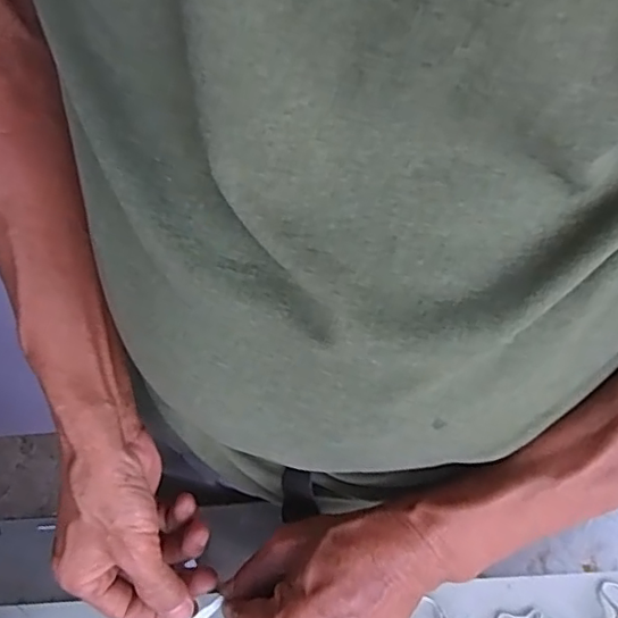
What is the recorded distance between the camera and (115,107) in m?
0.27

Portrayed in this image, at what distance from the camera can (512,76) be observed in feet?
0.68

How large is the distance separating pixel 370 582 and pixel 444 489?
0.201 feet

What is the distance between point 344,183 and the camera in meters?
0.25

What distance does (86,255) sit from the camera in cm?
36.3

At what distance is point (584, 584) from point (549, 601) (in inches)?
1.09

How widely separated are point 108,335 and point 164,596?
15.4 cm

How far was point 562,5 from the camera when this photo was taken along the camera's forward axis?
187mm

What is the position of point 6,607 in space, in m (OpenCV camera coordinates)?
(-0.201, 0.198, 0.396)

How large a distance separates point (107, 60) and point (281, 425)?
6.65 inches

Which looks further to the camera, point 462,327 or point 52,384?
point 52,384

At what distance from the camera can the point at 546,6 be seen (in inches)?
7.38

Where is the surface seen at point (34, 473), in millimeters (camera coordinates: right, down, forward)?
(-536, 319, 1201)

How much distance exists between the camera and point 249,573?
1.205ft

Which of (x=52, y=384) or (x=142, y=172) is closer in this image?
(x=142, y=172)

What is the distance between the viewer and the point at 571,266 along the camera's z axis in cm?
26.0

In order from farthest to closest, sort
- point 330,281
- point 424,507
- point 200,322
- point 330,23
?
point 424,507
point 200,322
point 330,281
point 330,23

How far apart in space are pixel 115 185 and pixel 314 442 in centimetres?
14.1

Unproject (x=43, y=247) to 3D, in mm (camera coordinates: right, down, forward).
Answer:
(-145, -34, 349)

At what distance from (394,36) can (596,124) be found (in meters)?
0.07

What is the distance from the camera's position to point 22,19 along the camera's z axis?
0.35 metres

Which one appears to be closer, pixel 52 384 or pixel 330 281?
pixel 330 281

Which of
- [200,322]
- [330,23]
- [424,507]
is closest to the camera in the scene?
[330,23]
